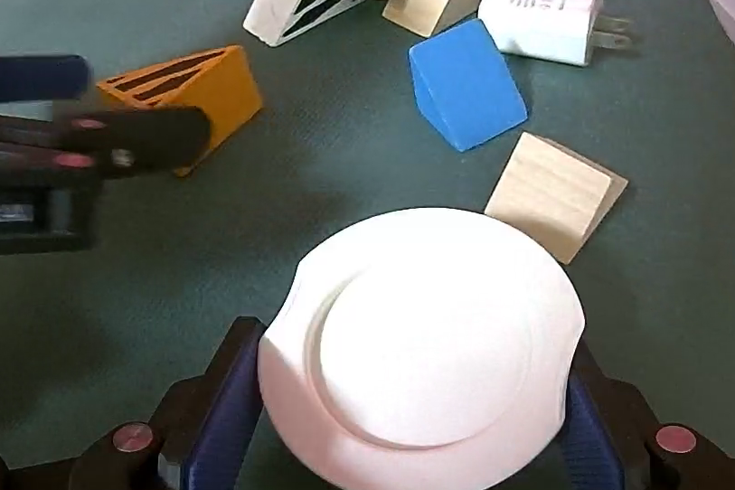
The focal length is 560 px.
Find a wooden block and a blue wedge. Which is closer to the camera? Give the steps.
Wooden block: pixel (554, 195), depth ≈ 14.9 cm
Blue wedge: pixel (468, 96), depth ≈ 18.1 cm
Compare the depths: 14.9 < 18.1
Answer: wooden block
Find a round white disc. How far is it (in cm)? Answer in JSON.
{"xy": [420, 355], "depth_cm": 10.4}
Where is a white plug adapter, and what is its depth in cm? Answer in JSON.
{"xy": [545, 21], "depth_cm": 19.4}
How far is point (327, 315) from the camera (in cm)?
11.1
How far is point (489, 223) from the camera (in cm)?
12.0
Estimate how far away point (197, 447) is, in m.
0.073
